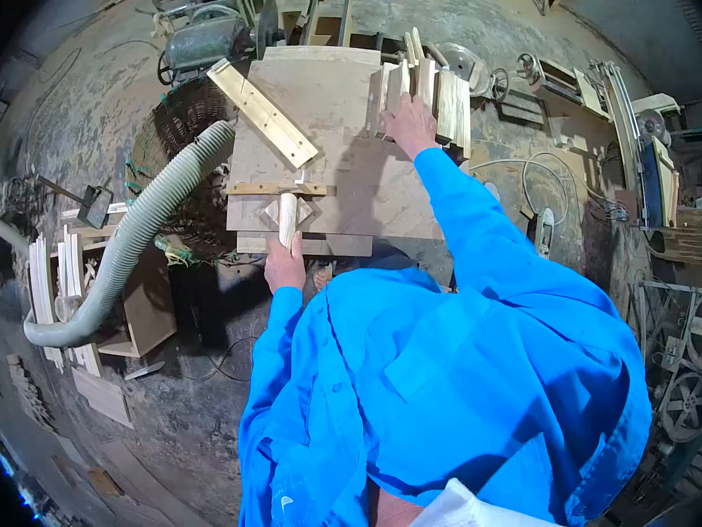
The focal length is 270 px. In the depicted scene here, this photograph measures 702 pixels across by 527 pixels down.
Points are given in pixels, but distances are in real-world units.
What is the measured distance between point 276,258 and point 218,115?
1.016m

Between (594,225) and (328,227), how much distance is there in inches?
91.69

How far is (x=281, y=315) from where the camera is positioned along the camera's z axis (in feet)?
1.700

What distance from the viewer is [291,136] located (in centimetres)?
58.5

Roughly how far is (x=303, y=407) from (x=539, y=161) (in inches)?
84.12

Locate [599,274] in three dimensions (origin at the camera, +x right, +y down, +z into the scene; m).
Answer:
(2.184, 0.090, 1.636)

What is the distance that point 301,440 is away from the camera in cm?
22.2

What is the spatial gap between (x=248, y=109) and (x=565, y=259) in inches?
87.04

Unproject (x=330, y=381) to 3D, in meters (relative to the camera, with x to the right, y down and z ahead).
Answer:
(-0.023, 0.125, 0.268)

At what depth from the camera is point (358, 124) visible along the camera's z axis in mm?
611

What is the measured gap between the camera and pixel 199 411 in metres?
1.501

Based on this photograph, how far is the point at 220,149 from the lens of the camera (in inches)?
31.09

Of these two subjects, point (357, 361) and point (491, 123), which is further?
point (491, 123)

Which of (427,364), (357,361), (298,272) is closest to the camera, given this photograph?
(427,364)

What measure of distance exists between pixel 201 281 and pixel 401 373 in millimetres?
1395

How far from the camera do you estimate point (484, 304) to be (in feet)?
0.721

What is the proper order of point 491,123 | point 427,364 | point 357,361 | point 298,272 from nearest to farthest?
point 427,364, point 357,361, point 298,272, point 491,123

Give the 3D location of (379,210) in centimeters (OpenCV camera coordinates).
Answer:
(6.8, -12.6, 63.8)

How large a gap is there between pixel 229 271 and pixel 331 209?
1.017 meters

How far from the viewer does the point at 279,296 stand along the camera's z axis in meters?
0.547

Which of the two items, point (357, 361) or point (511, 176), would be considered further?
point (511, 176)

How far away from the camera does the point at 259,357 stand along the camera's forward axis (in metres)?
0.455
